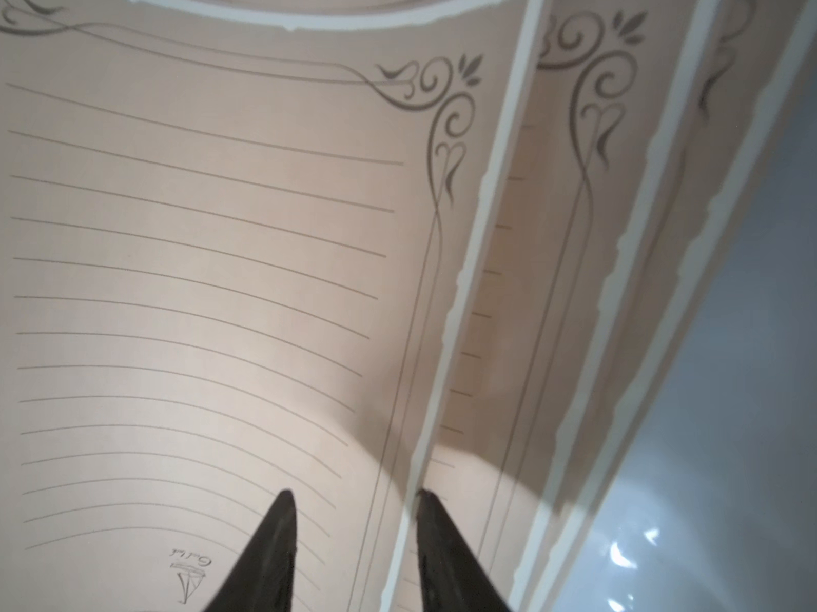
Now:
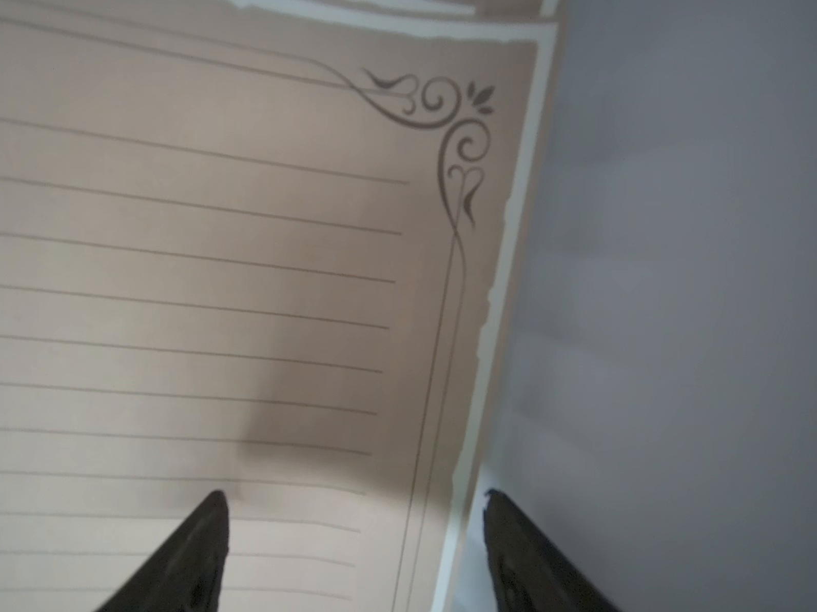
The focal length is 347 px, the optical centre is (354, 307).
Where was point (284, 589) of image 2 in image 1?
hidden
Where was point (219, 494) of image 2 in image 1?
moved
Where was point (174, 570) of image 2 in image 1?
on the gripper
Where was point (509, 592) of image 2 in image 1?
on the gripper
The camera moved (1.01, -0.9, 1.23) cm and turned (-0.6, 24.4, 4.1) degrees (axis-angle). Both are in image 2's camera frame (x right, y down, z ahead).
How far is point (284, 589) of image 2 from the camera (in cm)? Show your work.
Match in image 1: hidden, so can't triangulate
Depth ≈ 10.9 cm
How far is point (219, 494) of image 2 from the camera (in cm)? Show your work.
Match in image 1: it moved, so can't triangulate
Depth ≈ 9.1 cm
